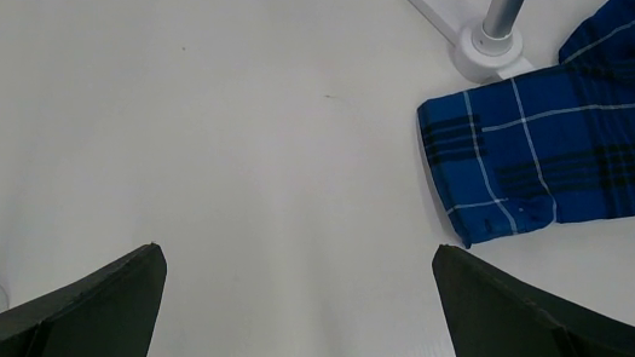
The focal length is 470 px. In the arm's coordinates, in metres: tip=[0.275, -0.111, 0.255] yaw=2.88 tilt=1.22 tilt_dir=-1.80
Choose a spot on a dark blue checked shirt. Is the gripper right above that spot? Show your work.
Dark blue checked shirt: pixel (584, 139)
Going straight down, the gripper lands at: (333, 329)
Error right in the image ≈ 0.208 m
Error up in the image ≈ 0.148 m
Image right, in the arm's axes = (cos(yaw), sin(yaw)) = (cos(2.88), sin(2.88)) = (-0.966, 0.259)
Image up, in the arm's axes = (-sin(yaw), cos(yaw)) = (-0.259, -0.966)
Move = error right · image right + error up · image up = 0.208 · (-0.966, 0.259) + 0.148 · (-0.259, -0.966) = (-0.239, -0.089) m
Goal = tip + move = (0.275, -0.111) + (-0.239, -0.089) = (0.036, -0.200) m
Length of the move = √((-0.239)² + (-0.089)²) = 0.255 m
Lined up (within 0.02 m)? 0.255 ≥ 0.02, so no
